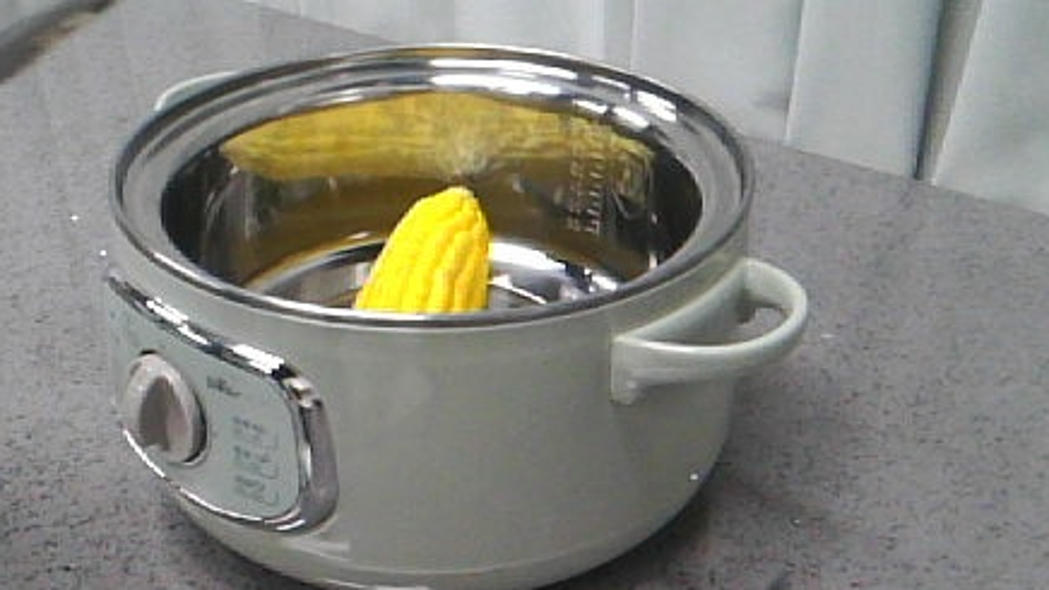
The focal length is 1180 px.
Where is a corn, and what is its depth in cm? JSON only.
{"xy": [434, 261], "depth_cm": 47.4}
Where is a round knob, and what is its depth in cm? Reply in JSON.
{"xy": [162, 413], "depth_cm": 40.2}
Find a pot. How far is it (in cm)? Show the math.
Location: (381, 453)
Endpoints: (111, 322), (802, 322)
Size in the image = 802 − 111 = 691 px
Real size ≈ 23.3 cm
Depth = focal length × real size ÷ size in the image = 1180 × 23.3 ÷ 691 = 39.8 cm
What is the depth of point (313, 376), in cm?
36.6
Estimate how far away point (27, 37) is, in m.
0.25
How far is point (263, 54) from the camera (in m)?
0.92
